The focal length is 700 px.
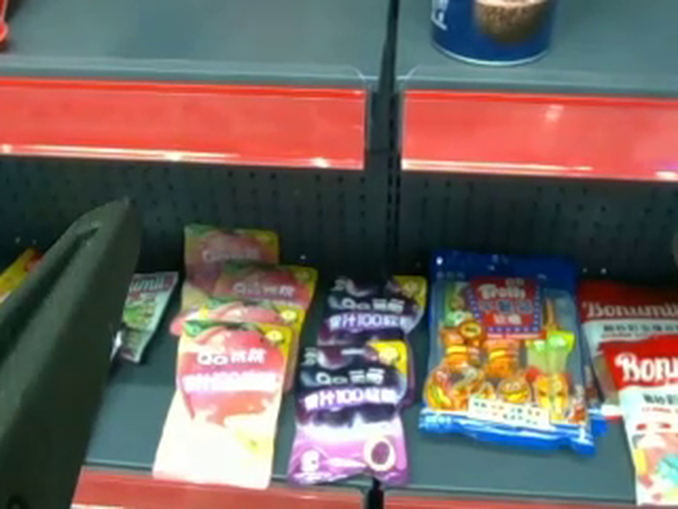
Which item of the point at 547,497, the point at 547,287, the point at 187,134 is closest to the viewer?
the point at 187,134

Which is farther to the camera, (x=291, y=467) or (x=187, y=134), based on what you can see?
(x=291, y=467)

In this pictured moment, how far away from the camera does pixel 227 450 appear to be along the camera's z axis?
2.109 ft

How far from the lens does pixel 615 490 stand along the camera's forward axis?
0.61 meters

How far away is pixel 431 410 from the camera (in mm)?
645

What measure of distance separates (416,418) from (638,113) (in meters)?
0.41

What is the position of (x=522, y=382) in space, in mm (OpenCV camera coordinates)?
(182, 127, 660)

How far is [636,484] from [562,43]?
440mm

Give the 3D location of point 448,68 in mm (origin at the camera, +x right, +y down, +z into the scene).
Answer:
(57, -93, 345)

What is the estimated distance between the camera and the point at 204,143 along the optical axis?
0.35 metres

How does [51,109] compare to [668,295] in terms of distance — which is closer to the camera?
[51,109]

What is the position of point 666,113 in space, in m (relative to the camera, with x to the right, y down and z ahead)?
(0.160, -0.068, 0.326)

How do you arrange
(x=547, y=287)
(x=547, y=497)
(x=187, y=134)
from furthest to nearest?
(x=547, y=287)
(x=547, y=497)
(x=187, y=134)

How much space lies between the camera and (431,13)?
406 mm

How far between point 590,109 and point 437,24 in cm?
9.6

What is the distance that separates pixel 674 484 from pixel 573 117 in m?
0.43

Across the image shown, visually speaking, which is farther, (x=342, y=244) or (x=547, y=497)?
(x=342, y=244)

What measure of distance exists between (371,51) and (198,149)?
0.351 feet

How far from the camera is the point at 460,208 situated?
76.5cm

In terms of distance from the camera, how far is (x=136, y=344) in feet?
2.42

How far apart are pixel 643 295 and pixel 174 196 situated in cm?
54.5

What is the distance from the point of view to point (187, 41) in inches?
15.06

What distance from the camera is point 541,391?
65.4 cm
